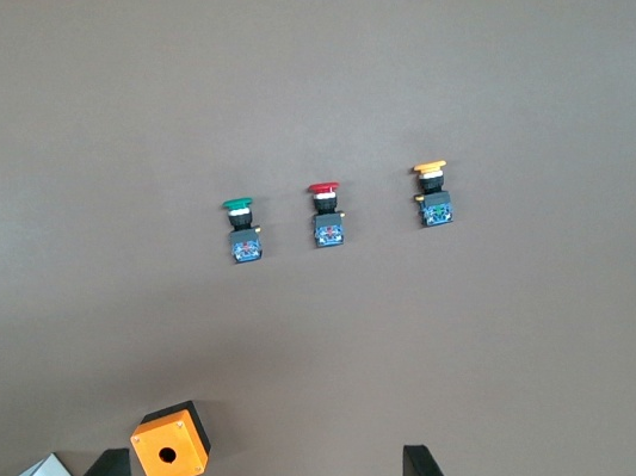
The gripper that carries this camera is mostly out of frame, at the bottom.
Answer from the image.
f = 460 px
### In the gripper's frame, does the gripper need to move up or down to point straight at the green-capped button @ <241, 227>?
You'd move up.

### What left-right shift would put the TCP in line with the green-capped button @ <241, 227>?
Looks like 5.5 centimetres to the left.

